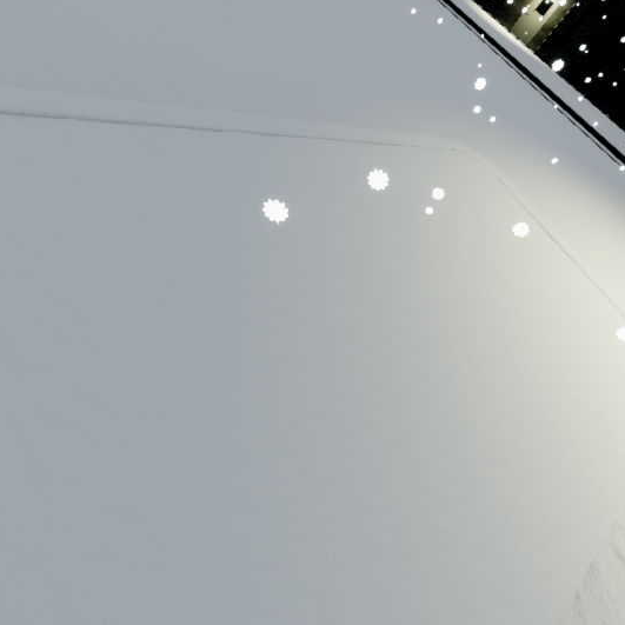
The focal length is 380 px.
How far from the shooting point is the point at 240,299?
2.92m

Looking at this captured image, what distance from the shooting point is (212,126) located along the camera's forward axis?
3.92m

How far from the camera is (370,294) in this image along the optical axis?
11.8ft

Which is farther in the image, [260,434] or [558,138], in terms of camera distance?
[558,138]

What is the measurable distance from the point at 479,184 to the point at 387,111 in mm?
2316

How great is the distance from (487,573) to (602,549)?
1.52 meters

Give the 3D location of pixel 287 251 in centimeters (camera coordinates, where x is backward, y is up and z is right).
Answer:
(-342, 56, -23)

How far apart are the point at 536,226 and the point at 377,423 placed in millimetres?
5387

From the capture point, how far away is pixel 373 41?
928 centimetres

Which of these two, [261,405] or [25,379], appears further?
[261,405]

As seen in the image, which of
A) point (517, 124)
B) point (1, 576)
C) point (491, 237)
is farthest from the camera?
point (517, 124)

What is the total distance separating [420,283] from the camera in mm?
4070

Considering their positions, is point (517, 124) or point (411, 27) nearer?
point (517, 124)

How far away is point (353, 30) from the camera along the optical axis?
9089mm

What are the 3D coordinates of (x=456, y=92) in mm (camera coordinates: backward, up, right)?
(-9988, 5952, 3871)

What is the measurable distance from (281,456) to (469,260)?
3.58 m

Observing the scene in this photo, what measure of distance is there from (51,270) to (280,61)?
5685 millimetres

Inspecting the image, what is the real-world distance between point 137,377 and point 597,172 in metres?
14.8

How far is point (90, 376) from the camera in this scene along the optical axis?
2.16 metres

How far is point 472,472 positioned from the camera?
9.86 feet

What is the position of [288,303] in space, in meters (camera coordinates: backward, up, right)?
(-3.11, 0.08, -0.20)

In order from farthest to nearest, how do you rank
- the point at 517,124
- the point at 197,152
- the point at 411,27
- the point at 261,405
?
the point at 411,27 → the point at 517,124 → the point at 197,152 → the point at 261,405

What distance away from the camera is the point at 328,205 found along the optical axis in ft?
13.4
